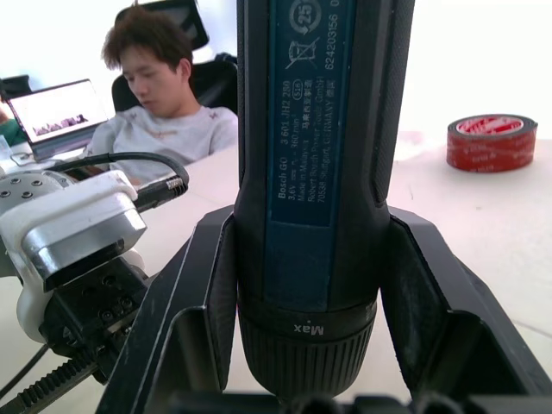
Tell me the distance from the camera to the spot at <509, 121>. Answer: Roughly 471 millimeters.
Where along the depth axis is the spot at <247, 79>, counting from the camera? Answer: Roughly 68 millimeters.
What's the distance from my viewpoint to the spot at <332, 259>? Answer: Roughly 74 millimeters.
At what distance from the camera does the spot at <129, 270> appear? Answer: Roughly 156 millimeters.
Tell me the distance from the camera to the spot at <287, 191>. Answer: Roughly 71 millimeters.
